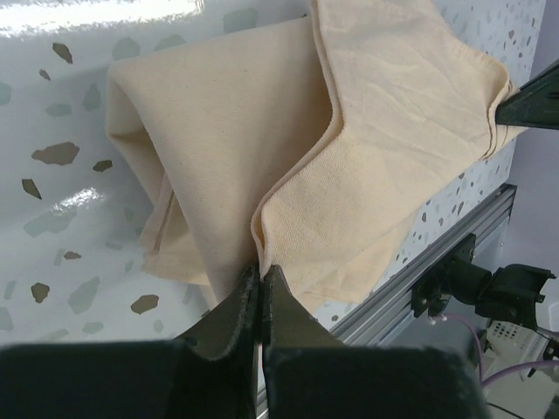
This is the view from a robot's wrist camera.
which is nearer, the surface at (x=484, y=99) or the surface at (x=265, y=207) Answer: surface at (x=265, y=207)
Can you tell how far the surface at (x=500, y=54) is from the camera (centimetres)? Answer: 49.4
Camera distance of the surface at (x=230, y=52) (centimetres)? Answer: 15.1
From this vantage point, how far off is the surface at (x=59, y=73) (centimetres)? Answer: 16.8
